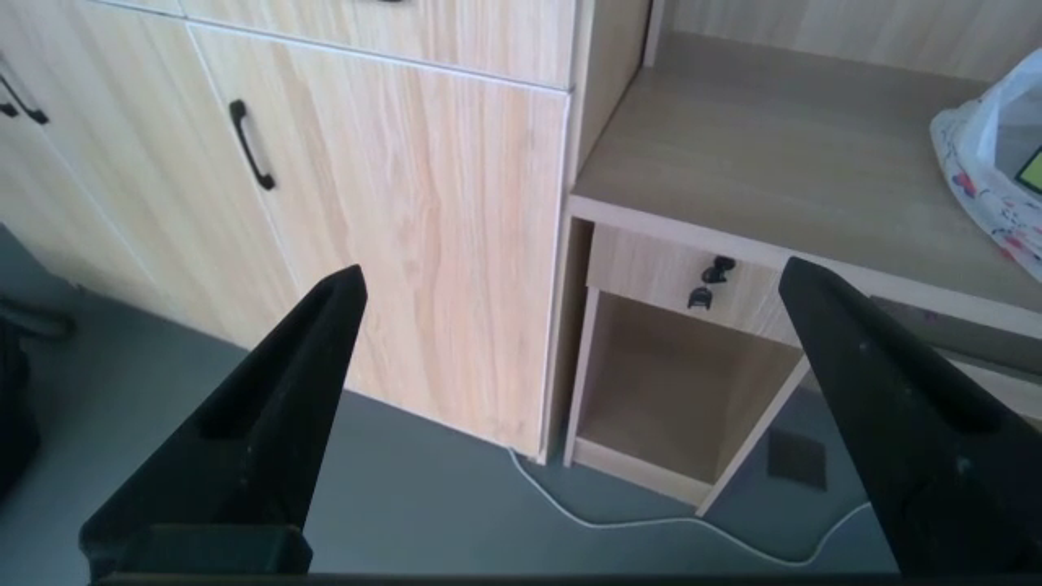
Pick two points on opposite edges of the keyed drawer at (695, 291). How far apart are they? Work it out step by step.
True size ≈ 7.3 cm
Edges: (689, 314), (707, 251)
Size in the image = √((707 − 689)² + (314 − 251)²) = 66 px
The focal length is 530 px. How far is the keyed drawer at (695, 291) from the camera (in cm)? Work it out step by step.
Distance from the camera = focal length × true size / size in the image = 530 × 7.3 / 66 = 58.6 cm
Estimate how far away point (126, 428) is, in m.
1.140
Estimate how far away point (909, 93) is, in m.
0.701
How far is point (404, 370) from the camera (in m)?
0.968
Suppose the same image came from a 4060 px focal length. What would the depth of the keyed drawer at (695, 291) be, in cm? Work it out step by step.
Distance from the camera = focal length × true size / size in the image = 4060 × 7.3 / 66 = 449.1 cm
